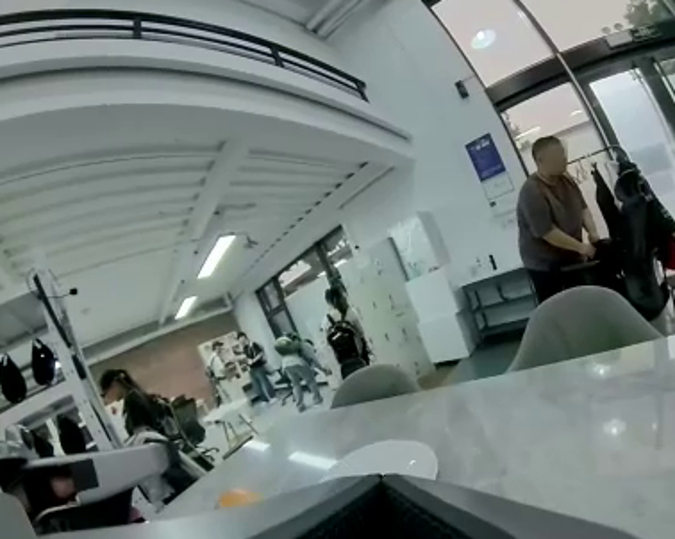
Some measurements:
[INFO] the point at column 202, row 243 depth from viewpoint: 3.61 m
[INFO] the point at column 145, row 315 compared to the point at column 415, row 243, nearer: the point at column 415, row 243
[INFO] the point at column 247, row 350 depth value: 4.41 m
